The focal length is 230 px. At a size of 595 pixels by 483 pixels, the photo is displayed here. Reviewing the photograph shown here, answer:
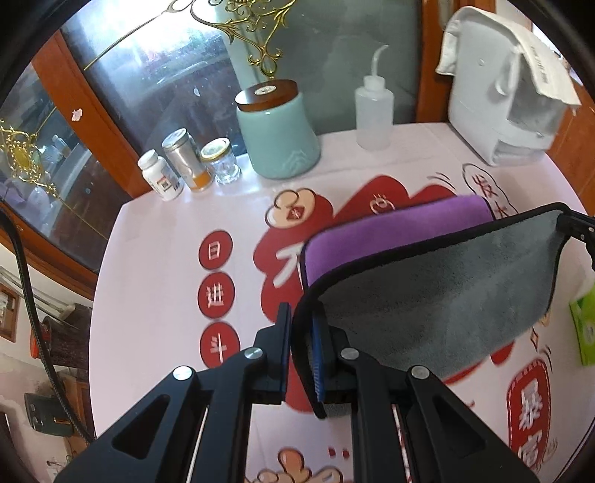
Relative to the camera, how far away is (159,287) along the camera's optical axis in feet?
0.976

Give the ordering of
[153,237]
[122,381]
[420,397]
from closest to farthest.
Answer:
1. [420,397]
2. [122,381]
3. [153,237]

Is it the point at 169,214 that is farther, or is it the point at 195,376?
the point at 169,214

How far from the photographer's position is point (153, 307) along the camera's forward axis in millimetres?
283

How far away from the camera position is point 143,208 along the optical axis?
39.8cm

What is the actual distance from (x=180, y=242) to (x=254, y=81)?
11.83 inches

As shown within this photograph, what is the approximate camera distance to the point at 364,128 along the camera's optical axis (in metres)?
0.317

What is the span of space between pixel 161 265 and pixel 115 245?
17.5cm

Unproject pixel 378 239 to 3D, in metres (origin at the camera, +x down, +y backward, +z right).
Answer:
(-0.015, -0.261, 0.099)

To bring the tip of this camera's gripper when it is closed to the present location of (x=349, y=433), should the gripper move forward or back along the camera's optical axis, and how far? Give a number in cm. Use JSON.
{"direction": "forward", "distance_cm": 4.3}

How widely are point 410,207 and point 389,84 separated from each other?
28.6 cm

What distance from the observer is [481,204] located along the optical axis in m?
0.240

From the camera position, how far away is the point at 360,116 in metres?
0.301

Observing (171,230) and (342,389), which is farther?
(171,230)

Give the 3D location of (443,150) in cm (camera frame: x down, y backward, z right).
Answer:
(-18.7, -32.6, 27.1)

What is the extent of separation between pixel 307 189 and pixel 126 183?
0.407 m

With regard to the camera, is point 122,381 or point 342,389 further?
point 122,381

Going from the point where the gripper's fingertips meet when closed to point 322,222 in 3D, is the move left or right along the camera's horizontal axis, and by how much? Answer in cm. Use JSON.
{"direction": "right", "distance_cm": 3.6}

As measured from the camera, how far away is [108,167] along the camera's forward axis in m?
0.340

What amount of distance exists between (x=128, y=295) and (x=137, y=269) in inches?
1.96

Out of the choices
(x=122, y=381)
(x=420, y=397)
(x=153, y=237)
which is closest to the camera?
(x=420, y=397)

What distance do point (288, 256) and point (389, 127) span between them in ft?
0.882

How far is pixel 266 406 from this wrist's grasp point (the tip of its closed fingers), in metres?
0.151

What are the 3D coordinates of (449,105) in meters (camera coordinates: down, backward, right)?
(-0.295, -0.311, 0.309)

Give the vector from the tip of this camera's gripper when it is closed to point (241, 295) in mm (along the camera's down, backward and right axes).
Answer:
(19, -138, -66)

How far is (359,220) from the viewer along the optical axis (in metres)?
0.281

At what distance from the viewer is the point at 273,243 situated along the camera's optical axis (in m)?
0.295
